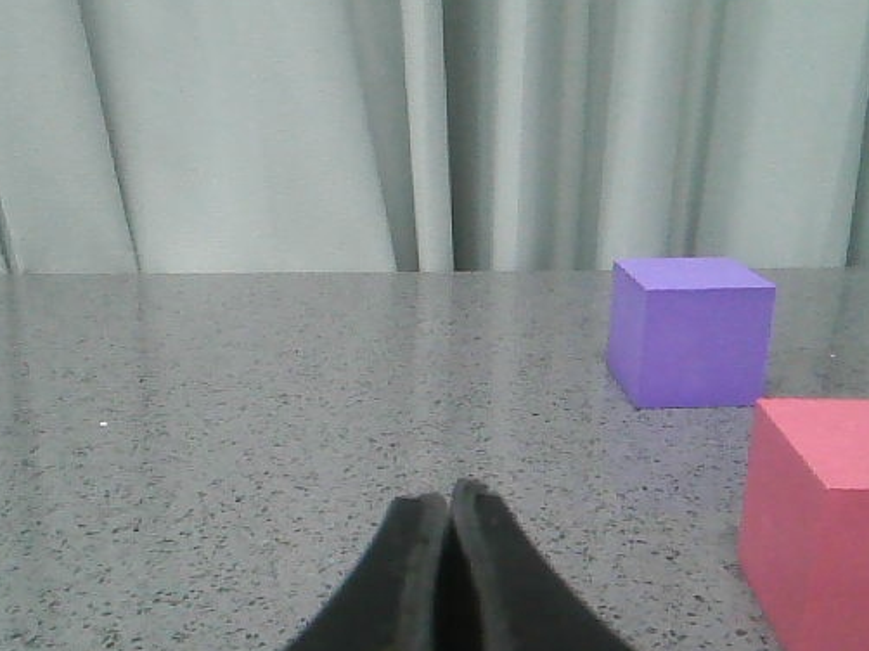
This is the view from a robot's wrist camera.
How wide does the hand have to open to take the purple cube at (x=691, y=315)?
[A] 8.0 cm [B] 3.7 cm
A
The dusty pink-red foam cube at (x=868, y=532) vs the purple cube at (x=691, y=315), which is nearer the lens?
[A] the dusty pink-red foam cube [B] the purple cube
A
